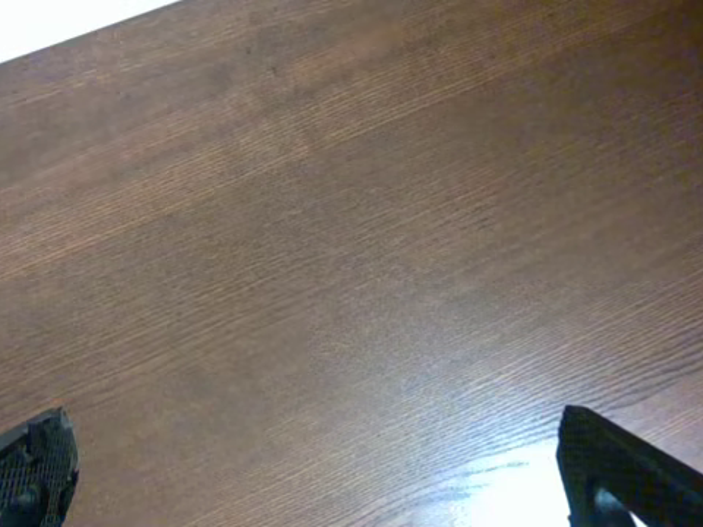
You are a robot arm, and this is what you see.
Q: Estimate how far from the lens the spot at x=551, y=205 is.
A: 38.9 cm
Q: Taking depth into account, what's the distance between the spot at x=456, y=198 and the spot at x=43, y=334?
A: 31.4 cm
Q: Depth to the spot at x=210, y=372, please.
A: 32.4 cm
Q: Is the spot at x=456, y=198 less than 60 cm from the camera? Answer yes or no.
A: yes
